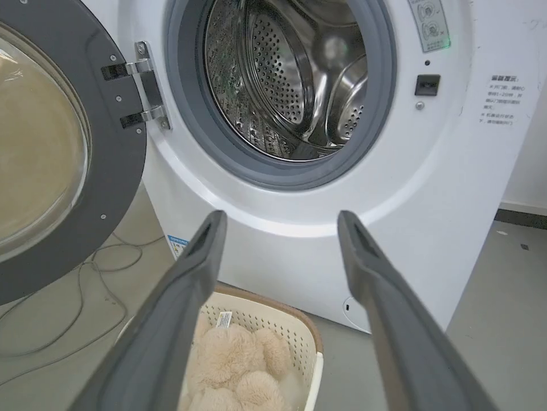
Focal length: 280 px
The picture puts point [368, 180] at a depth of 15 inches.
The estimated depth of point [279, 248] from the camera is 20 inches.
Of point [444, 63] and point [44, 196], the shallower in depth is point [444, 63].
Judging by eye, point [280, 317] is 19 inches from the camera.
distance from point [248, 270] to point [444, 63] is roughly 19 inches
